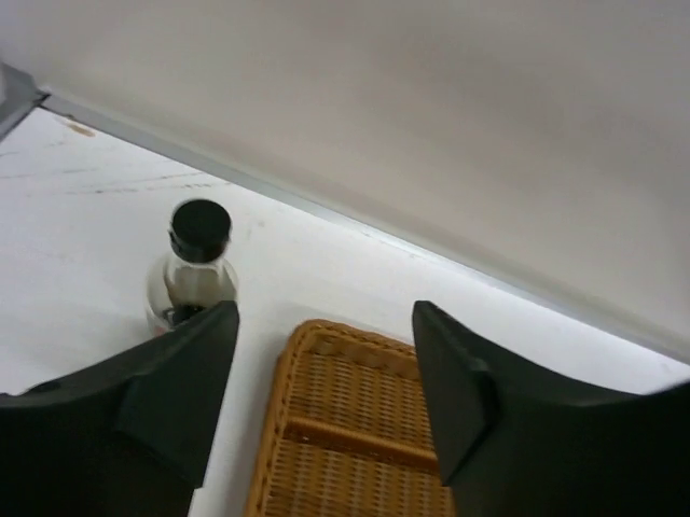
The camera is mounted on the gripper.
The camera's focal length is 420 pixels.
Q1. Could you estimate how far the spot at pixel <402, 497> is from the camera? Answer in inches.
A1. About 16.8in

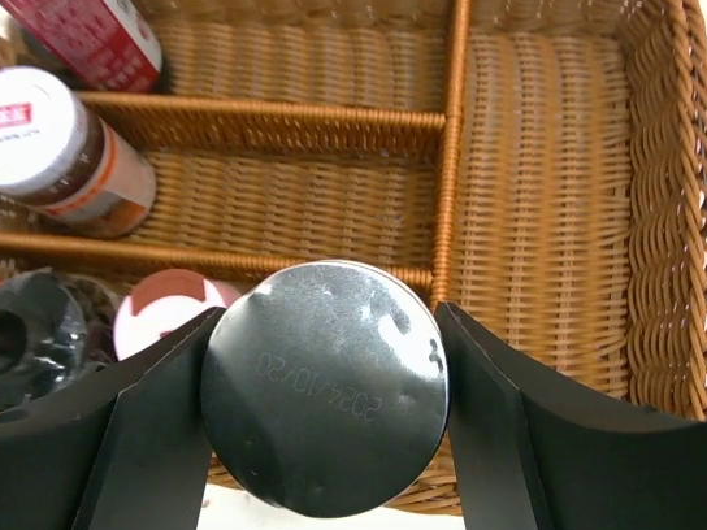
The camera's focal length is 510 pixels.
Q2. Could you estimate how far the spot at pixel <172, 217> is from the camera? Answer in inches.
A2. About 12.7in

